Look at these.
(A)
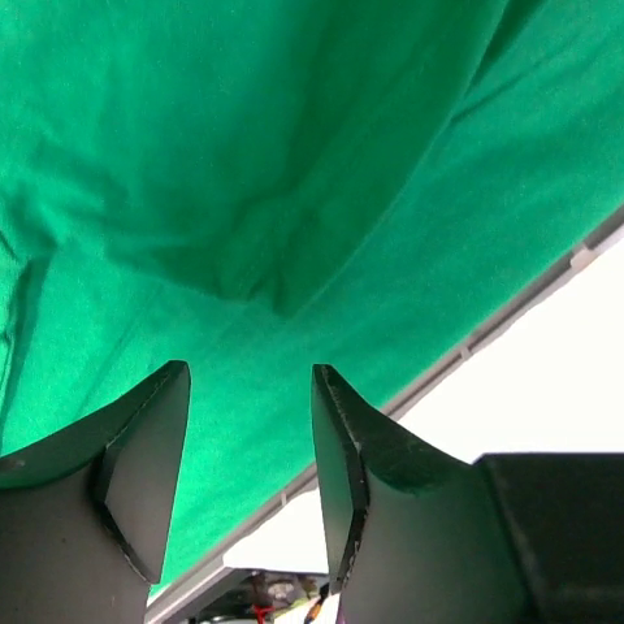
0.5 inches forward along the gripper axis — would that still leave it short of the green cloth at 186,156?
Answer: Yep
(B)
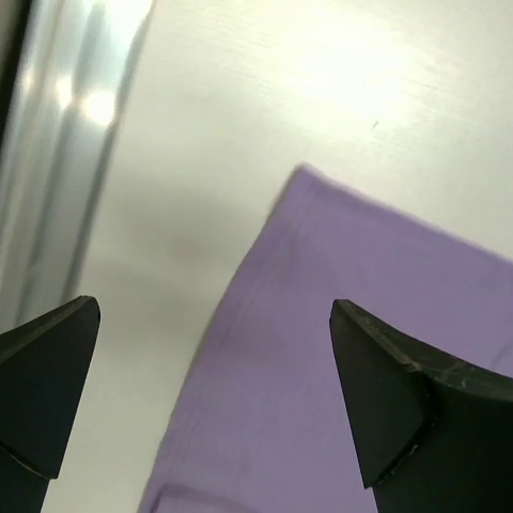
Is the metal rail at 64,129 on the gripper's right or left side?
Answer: Left!
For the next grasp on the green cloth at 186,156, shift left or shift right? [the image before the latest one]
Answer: Left, as far as I can tell.
